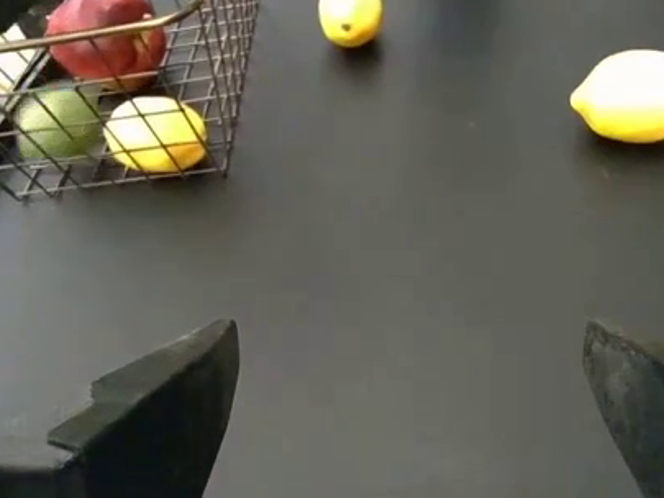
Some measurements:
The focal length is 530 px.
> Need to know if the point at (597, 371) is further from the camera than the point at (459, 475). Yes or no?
no
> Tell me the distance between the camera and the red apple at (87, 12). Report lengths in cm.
~41.8 cm
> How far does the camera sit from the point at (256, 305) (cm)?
~30.4 cm
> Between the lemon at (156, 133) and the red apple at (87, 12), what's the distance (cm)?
~14.0 cm
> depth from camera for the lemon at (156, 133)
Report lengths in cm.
~35.8 cm
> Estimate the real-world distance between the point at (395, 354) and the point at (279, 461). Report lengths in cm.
~7.6 cm
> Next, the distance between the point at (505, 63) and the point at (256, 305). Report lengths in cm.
~26.4 cm
